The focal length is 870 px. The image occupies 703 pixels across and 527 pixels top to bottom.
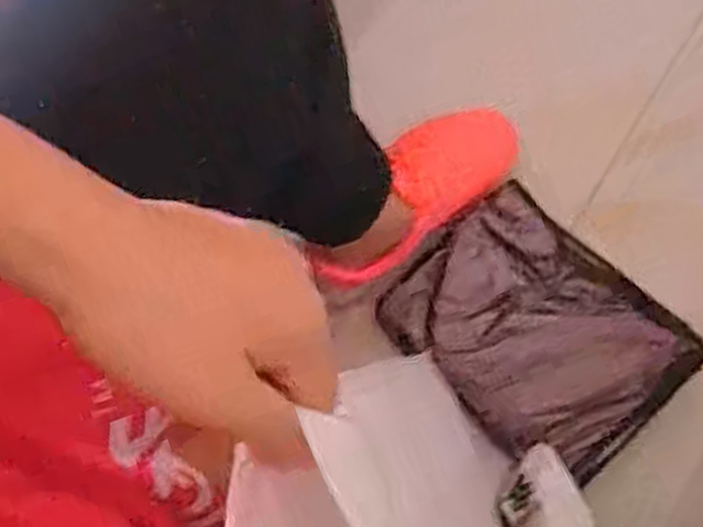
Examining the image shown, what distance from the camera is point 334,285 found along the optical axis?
0.737 metres

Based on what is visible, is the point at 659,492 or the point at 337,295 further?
the point at 337,295

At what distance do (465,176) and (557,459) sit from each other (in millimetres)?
256

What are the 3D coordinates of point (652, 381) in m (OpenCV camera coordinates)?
(0.259, 0.101, 0.742)

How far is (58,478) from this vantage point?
397 millimetres

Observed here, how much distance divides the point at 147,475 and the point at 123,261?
7.79 inches

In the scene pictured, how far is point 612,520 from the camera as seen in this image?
716mm

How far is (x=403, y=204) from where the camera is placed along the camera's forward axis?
0.715 m

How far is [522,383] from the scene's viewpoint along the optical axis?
0.759 meters

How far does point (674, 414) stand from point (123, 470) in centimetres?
49.2

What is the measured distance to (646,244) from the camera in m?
0.790

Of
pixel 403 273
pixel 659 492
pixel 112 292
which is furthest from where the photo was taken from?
pixel 403 273

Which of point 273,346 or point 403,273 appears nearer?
point 273,346

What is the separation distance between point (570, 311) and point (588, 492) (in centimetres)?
15.5

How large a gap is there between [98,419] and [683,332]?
52.3 centimetres

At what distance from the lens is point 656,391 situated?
2.432ft

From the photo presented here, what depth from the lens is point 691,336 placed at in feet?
2.445

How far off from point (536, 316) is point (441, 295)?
85mm

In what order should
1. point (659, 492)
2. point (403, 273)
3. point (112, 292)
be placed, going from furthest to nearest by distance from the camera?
point (403, 273) > point (659, 492) > point (112, 292)

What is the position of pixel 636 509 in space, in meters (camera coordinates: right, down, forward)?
(0.236, 0.204, 0.713)

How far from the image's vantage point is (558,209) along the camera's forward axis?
2.716 feet

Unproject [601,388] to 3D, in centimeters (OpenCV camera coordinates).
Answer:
(21.6, 10.9, 74.7)

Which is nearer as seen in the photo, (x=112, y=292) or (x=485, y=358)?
(x=112, y=292)
